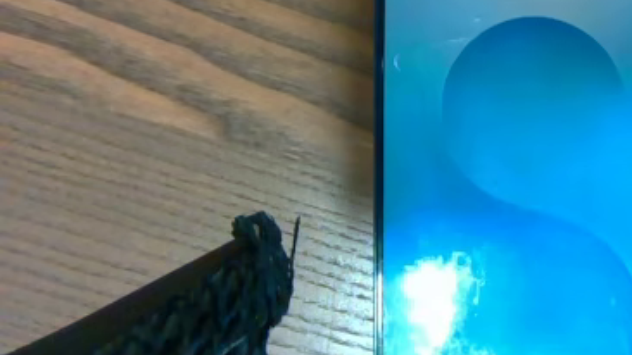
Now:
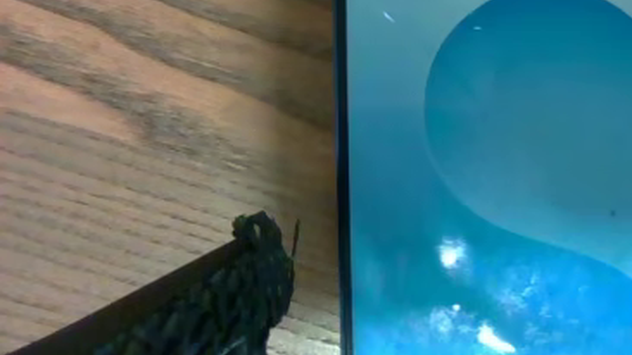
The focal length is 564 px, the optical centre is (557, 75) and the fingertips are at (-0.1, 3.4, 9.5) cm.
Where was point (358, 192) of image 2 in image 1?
[390, 175]
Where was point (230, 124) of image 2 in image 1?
[289, 123]
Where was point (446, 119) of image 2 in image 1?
[458, 116]
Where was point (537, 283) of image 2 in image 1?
[526, 242]
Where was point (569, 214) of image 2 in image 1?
[549, 188]
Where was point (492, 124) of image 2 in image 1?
[492, 119]
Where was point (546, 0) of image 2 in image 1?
[532, 27]
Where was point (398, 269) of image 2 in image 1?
[420, 233]
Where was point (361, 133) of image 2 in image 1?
[395, 127]
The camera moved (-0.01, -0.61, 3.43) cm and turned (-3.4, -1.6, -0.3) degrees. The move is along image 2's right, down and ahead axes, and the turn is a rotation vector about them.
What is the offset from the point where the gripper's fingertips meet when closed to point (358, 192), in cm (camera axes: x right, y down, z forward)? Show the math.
Same point in image 1: (390, 175)
Lens distortion: small
With the camera's turn undone = (390, 175) rotated by (3.4, 1.6, 0.3) degrees = (408, 139)
Parallax in y = 139 - 192 = -53 px
Pixels from centre = 139 - 75 = 64 px
Depth = (focal length × move down - pixels from centre × move ahead) / parallax = (564 × (-0.61) - 64 × 3.43) / (-53) = (-344.04 - 219.52) / (-53) = -563.56 / (-53) = 10.6 cm
Right of the camera = (x - centre x) × depth / focal length = (358 - 557) × 10.6 / 564 = -3.7 cm
Down from the camera = (y - centre y) × depth / focal length = (192 - 75) × 10.6 / 564 = 2.2 cm
Offset = (right, down, depth) - fingertips = (-3.7, 2.2, 10.6) - (-0.1, 3.4, 9.5) = (-3.6, -1.2, 1.1) cm
Between the fingers? maybe
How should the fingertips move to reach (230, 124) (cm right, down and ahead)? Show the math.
Same point in image 1: (289, 123)
Lens distortion: small
With the camera's turn undone = (289, 123) rotated by (3.4, 1.6, 0.3) degrees = (309, 88)
Parallax in x = 309 - 230 = 79 px
Pixels from centre = 309 - 557 = -248 px
Depth = (focal length × move right - pixels from centre × move ahead) / parallax = (564 × (-0.01) - (-248) × 3.43) / 79 = (-5.64 - (-850.64)) / 79 = 845 / 79 = 10.7 cm
Right of the camera = (x - centre x) × depth / focal length = (230 - 557) × 10.7 / 564 = -6.2 cm
Down from the camera = (y - centre y) × depth / focal length = (124 - 75) × 10.7 / 564 = 0.9 cm
Offset = (right, down, depth) - fingertips = (-6.2, 0.9, 10.7) - (-0.1, 3.4, 9.5) = (-6.1, -2.5, 1.2) cm
Between the fingers? no
